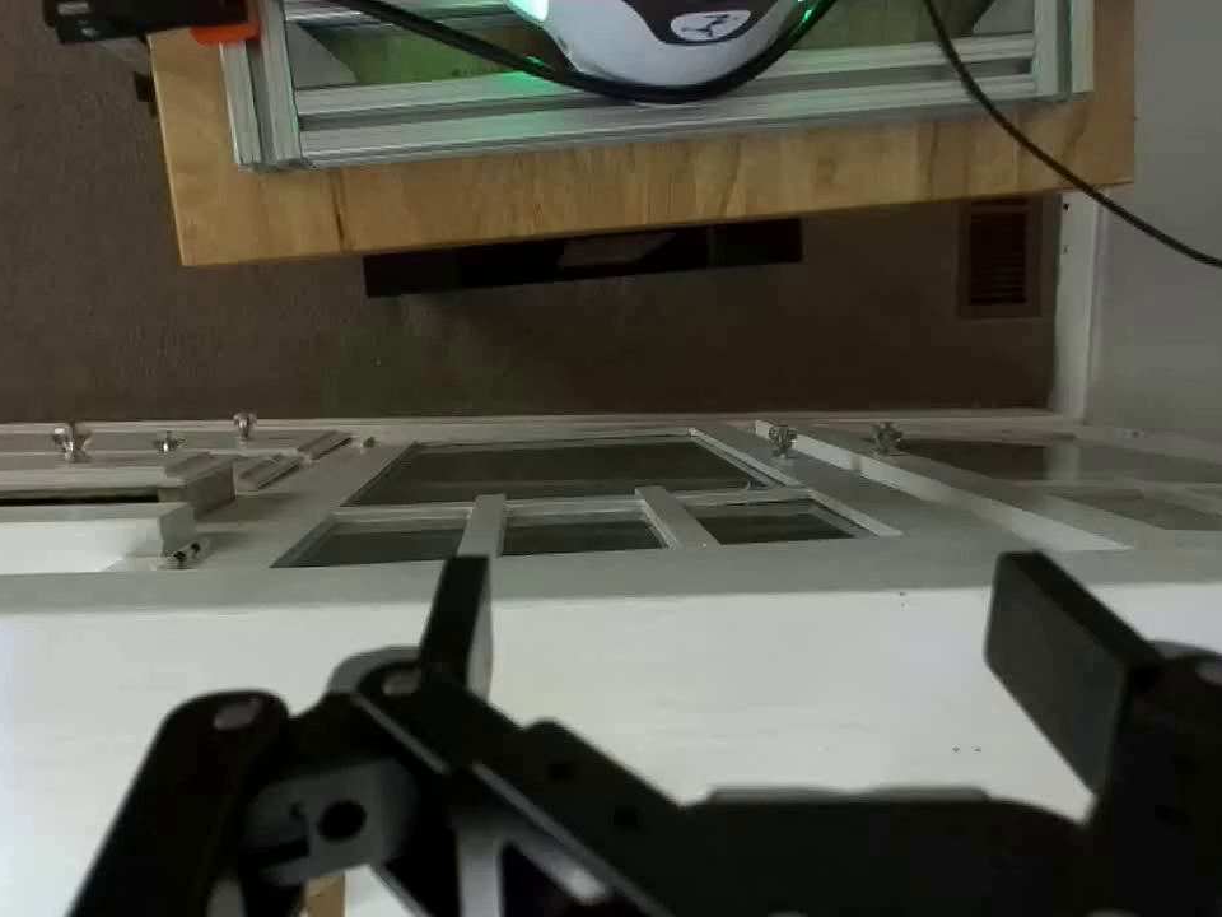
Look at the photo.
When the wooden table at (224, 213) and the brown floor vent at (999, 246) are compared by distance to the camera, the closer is the wooden table.
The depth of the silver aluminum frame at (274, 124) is 21 inches.
